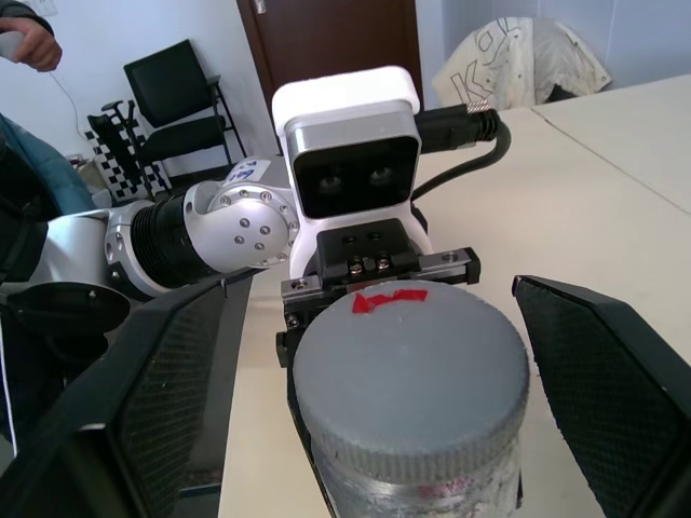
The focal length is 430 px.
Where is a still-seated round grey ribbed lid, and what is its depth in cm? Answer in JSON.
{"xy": [411, 387], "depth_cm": 7.7}
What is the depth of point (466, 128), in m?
0.160
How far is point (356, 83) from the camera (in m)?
0.135
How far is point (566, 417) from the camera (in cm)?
7.8
